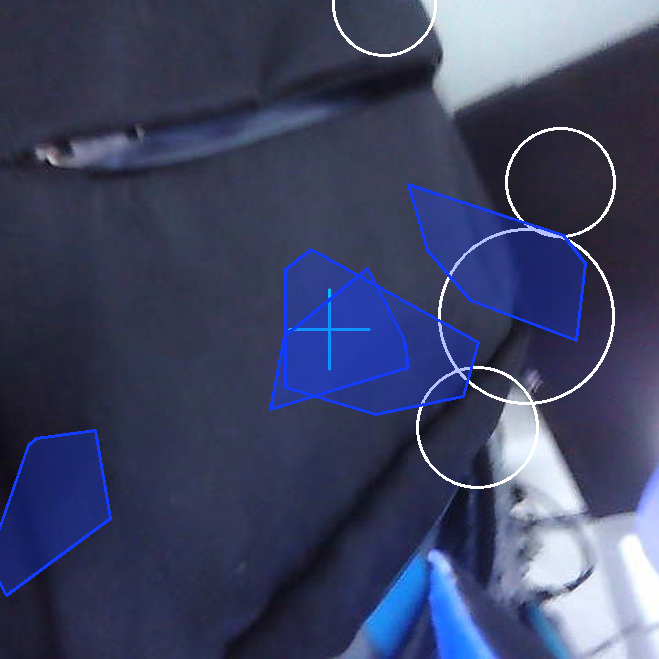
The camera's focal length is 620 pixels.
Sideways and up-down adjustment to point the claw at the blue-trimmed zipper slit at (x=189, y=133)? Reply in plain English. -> 0.9 centimeters to the left and 4.5 centimeters up, then it's aligned.
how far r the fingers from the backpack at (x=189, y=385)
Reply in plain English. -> roughly 5.7 centimeters
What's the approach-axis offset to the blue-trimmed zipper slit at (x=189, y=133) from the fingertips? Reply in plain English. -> Roughly 10.2 centimeters.
